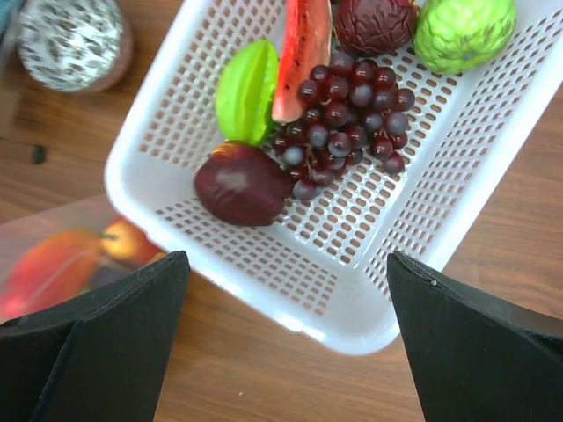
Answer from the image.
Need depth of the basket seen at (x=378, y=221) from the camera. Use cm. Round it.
The basket seen at (x=378, y=221) has a depth from the camera of 34 centimetres.
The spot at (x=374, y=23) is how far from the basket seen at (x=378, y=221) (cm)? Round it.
The distance from the basket seen at (x=378, y=221) to the spot at (x=374, y=23) is 17 centimetres.
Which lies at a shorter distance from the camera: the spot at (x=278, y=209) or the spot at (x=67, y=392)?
Of the spot at (x=278, y=209) and the spot at (x=67, y=392), nearest the camera position is the spot at (x=67, y=392).
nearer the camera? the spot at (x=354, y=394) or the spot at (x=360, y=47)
Between the spot at (x=354, y=394) and the spot at (x=360, y=47), the one more in the foreground is the spot at (x=360, y=47).
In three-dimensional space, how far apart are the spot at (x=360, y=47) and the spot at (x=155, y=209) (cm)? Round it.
The distance separating the spot at (x=360, y=47) and the spot at (x=155, y=209) is roughly 22 centimetres.
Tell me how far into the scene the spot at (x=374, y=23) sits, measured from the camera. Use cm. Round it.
The spot at (x=374, y=23) lies at roughly 28 centimetres from the camera.
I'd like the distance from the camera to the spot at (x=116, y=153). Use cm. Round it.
The distance from the camera to the spot at (x=116, y=153) is 28 centimetres.
